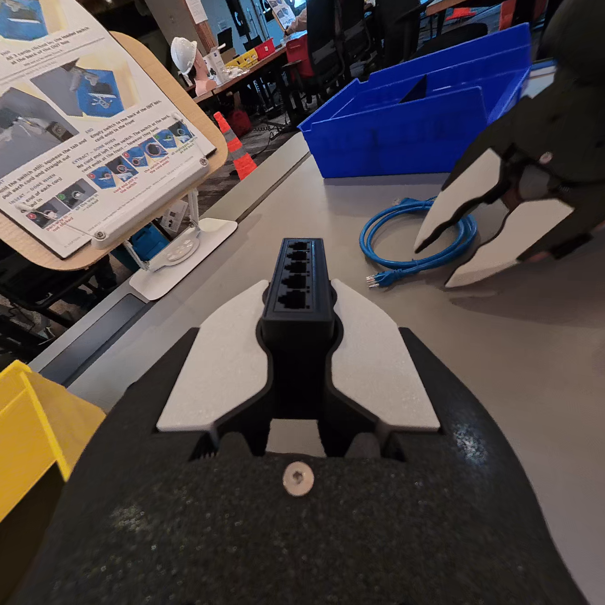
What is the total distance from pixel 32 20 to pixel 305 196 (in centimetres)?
43.9

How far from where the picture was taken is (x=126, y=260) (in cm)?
212.7

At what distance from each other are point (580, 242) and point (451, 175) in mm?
102

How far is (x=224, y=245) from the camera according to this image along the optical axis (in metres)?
0.490

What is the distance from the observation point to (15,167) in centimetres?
31.9

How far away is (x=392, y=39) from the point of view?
1528 mm

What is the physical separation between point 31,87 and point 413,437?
565mm

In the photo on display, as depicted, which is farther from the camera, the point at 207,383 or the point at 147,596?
the point at 207,383

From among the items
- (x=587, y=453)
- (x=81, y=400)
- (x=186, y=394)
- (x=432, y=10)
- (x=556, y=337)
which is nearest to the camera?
(x=186, y=394)

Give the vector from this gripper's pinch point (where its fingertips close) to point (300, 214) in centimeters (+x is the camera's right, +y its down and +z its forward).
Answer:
(-0.3, -14.9, 31.5)

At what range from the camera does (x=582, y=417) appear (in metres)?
0.156

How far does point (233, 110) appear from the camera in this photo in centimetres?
437.7

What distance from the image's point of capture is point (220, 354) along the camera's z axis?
82 mm

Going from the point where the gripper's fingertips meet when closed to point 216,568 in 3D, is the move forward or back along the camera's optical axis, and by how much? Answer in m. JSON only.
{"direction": "back", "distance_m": 0.104}

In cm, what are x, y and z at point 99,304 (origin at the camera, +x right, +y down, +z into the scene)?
(-41.8, 0.5, 52.3)

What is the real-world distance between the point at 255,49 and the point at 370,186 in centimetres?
326.0

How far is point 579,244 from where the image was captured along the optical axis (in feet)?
0.599

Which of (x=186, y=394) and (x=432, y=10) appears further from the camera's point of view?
(x=432, y=10)

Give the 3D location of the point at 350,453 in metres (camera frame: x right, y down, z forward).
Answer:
(0.011, 0.034, 0.056)

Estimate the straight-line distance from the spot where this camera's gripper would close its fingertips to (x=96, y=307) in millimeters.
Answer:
568

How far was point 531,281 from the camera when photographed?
223mm

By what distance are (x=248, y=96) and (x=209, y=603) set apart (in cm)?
620.9

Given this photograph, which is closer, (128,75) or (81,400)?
(81,400)

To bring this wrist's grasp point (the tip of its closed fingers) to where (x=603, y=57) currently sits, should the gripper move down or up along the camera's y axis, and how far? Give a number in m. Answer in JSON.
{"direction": "up", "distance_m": 0.082}

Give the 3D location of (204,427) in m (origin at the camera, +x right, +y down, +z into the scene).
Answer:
(-0.024, 0.030, 0.062)

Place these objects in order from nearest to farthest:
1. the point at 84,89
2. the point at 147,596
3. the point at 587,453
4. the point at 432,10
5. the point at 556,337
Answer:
the point at 147,596 < the point at 587,453 < the point at 556,337 < the point at 84,89 < the point at 432,10

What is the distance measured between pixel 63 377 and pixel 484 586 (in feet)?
1.804
